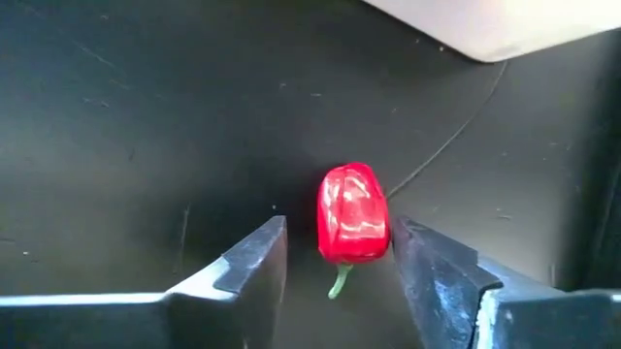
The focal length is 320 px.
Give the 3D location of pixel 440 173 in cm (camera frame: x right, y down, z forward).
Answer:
(5.6, -0.1, 14.3)

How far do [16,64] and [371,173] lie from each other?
0.137 meters

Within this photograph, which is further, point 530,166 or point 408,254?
point 530,166

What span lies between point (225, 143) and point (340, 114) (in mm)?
49

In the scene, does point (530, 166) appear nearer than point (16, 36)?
No

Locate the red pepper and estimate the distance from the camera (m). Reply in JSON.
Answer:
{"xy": [353, 226], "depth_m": 0.111}

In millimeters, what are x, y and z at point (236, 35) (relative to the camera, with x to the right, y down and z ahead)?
(-32, -57, 127)

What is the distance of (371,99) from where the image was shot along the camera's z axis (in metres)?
0.137

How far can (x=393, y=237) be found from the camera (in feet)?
0.347

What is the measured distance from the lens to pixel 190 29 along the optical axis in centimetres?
12.4

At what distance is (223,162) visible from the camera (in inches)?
4.99

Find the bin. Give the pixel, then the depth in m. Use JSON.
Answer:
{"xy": [484, 24], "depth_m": 0.110}

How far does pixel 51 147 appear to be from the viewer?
0.116 metres

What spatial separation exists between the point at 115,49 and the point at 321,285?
0.125 metres

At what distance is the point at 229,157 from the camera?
0.127 metres

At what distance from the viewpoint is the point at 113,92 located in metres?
0.119

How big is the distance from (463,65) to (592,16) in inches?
2.17

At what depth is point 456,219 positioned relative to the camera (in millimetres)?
144

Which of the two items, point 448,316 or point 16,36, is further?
point 16,36
